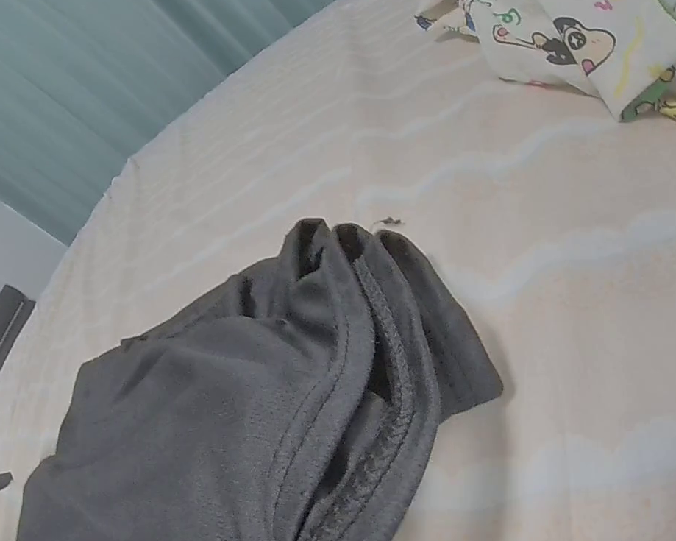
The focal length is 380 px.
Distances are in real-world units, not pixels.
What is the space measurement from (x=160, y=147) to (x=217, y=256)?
34.03 inches

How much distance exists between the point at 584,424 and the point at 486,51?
236mm

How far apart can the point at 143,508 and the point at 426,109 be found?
296mm

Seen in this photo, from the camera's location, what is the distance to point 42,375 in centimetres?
44.1

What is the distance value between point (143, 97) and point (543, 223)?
6.195 feet

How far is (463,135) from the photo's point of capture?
0.226 metres

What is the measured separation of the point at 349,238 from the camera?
0.183 metres

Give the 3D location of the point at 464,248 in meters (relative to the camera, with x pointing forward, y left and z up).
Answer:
(0.169, -0.055, 0.011)

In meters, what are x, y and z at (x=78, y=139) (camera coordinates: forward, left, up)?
(1.734, 1.294, 0.755)

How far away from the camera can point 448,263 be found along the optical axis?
16.8 centimetres

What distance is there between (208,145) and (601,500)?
26.17 inches

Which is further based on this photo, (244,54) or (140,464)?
(244,54)

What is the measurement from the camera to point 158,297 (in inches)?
13.13

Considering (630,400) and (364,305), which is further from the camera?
(364,305)

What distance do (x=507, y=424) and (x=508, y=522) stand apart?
3.0cm

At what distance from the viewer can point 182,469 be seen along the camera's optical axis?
13.6cm

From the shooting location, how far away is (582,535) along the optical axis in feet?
0.250

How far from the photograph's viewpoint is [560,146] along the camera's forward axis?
17.9cm

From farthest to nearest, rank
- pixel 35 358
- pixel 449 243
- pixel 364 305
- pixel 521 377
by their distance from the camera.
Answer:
pixel 35 358, pixel 449 243, pixel 364 305, pixel 521 377

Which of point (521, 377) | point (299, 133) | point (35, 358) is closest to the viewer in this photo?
point (521, 377)

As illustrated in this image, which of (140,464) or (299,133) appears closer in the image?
(140,464)

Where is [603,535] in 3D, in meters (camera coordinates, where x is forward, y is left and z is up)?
(0.074, -0.073, -0.062)

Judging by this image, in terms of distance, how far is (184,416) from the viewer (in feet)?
0.525
